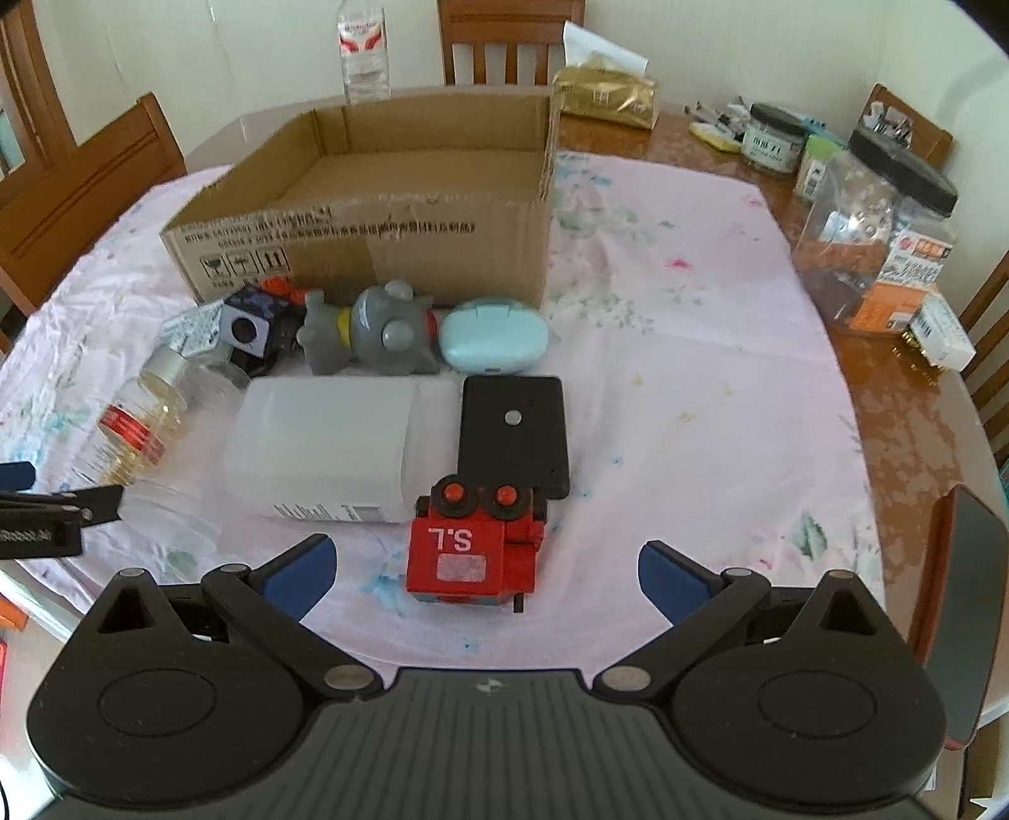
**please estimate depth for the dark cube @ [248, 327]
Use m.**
Approx. 0.233 m

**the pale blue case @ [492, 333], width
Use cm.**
Approx. 5.9 cm

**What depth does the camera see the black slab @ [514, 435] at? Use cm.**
Approx. 22.0 cm

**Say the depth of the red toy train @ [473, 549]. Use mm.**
Approx. 171 mm

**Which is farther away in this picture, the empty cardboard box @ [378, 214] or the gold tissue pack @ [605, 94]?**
The gold tissue pack

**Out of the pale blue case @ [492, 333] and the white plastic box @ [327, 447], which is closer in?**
The white plastic box

